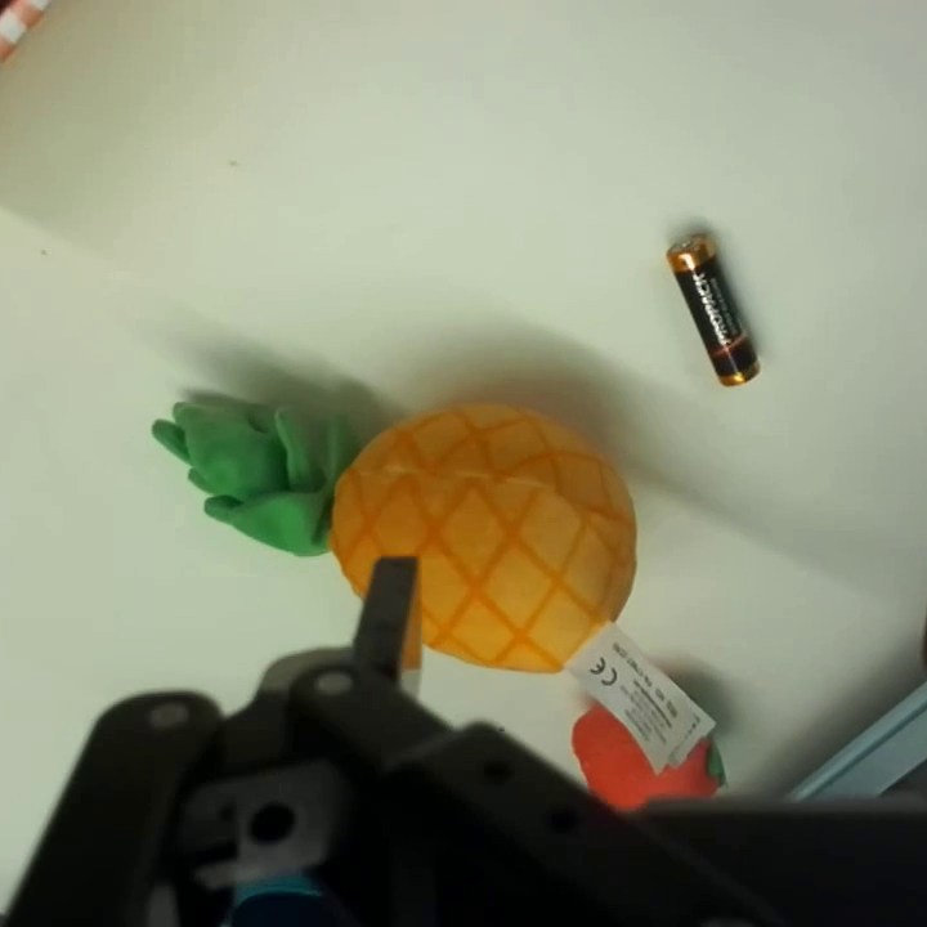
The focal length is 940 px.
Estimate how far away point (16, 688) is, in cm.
46.1
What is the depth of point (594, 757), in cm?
39.0
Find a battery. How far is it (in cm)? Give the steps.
Pixel: (715, 308)
Edge pixels: (684, 235), (747, 382)
Span in the image = sqrt((747 - 684)^2 + (382 - 235)^2) = 160 px
Actual span: about 5.1 cm
Depth = focal length * actual span / span in the image = 940 * 5.1 / 160 = 30.0 cm
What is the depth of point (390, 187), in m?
0.300
